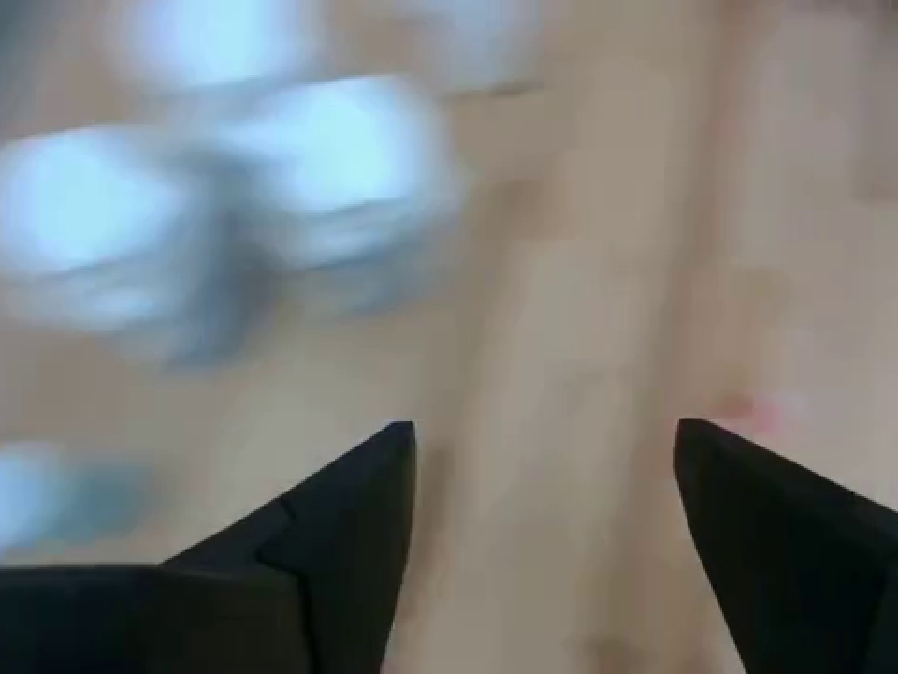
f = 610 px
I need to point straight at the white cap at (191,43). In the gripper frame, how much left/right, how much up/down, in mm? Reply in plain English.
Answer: The alignment correction needed for the white cap at (191,43) in gripper coordinates is 222 millimetres to the left and 110 millimetres up.
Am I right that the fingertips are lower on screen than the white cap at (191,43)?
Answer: Yes.
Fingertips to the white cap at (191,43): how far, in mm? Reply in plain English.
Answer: Distance from the claw tips to the white cap at (191,43) is estimated at 448 millimetres.
